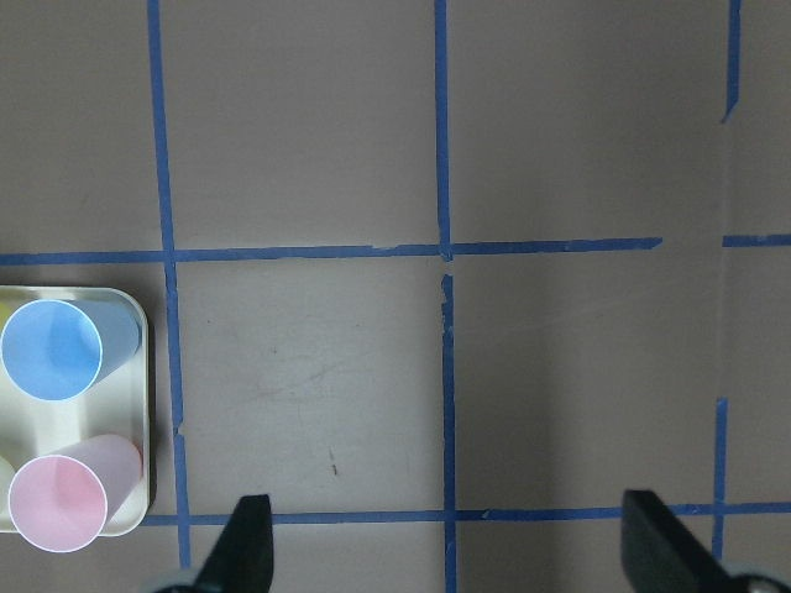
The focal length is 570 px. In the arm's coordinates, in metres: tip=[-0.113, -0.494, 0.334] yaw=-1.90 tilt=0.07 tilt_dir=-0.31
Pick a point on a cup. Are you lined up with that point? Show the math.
Cup: at (69, 491)
Where the gripper would land: (417, 345)
Gap right in the picture: about -0.295 m
Gap up in the picture: about -0.114 m
Picture right, in the arm's axes = (cos(yaw), sin(yaw)) = (cos(-1.90), sin(-1.90)) = (-0.323, -0.946)
Picture up, in the arm's axes = (-sin(yaw), cos(yaw)) = (0.946, -0.323)
Move = gap right * picture right + gap up * picture up = -0.295 * (-0.323, -0.946) + (-0.114) * (0.946, -0.323) = (-0.013, 0.316) m
Target = tip + move = (-0.113, -0.494) + (-0.013, 0.316) = (-0.126, -0.178) m
Distance to move = sqrt((-0.013)^2 + 0.316^2) = 0.316 m
Lined up (within 0.02 m)? 0.316 >= 0.02, so no
